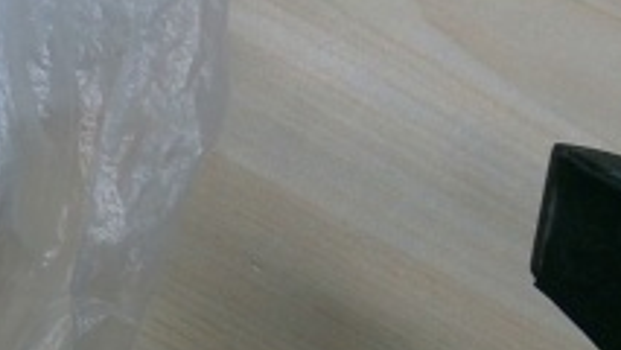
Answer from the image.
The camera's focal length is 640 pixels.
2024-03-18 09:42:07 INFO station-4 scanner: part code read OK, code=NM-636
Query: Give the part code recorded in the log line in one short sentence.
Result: The part code recorded is NM-636.
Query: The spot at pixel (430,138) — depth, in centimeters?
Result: Somewhere near 15.4 centimeters.
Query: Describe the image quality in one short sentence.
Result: The image is soft and slightly blurry, with fairly dim lighting.
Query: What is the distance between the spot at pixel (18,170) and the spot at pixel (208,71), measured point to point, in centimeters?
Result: Looks like 5.1 centimeters.
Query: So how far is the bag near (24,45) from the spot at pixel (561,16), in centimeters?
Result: Around 12.7 centimeters, point to point.
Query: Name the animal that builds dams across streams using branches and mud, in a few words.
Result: The beaver
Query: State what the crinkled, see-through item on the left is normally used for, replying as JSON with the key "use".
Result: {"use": "holding, wrapping or protecting things"}
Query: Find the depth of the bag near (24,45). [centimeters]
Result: The bag near (24,45) sits about 12.0 centimeters away.
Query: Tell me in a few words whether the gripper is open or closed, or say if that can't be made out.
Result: Can't tell from this view
